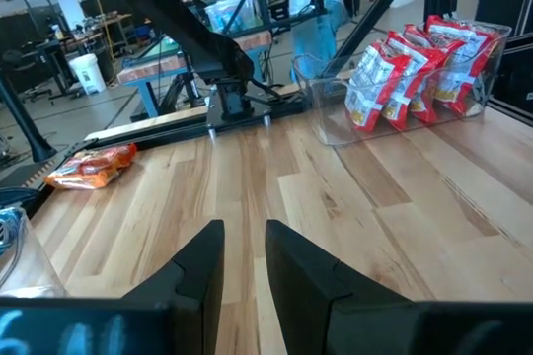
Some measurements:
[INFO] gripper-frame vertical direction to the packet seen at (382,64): up
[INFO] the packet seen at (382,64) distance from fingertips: 17 inches
